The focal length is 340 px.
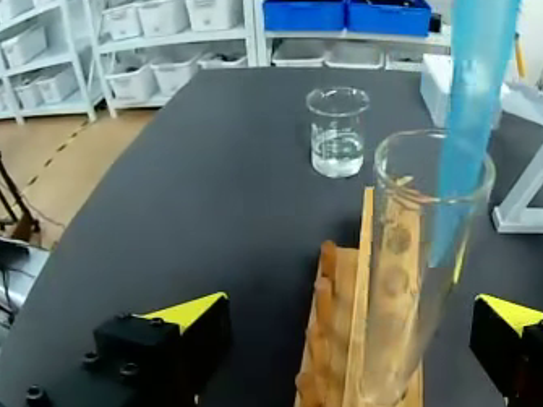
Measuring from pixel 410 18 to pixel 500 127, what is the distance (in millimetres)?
1284

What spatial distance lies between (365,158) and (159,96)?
6.819 feet

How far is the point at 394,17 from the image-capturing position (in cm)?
139.3

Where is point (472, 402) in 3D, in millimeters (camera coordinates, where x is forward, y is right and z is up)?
(176, 127, -143)

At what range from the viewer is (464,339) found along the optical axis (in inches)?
8.37

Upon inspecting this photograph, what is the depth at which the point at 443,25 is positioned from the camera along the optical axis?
5.013 feet

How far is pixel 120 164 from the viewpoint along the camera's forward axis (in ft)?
1.457

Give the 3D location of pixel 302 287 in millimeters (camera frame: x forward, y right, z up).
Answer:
(275, 23, -69)

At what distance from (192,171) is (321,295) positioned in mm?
238

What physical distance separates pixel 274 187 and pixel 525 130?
38.1cm

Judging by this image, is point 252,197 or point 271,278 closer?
point 271,278

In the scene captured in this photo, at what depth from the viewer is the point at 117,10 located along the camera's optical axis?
179.1cm

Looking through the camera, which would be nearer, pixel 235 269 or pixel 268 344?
pixel 268 344

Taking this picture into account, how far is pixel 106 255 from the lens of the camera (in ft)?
1.071

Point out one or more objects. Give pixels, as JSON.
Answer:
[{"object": "tube", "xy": [415, 271]}]

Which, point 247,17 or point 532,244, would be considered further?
point 247,17

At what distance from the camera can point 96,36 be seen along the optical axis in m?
1.939

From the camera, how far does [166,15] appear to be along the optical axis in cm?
171.4
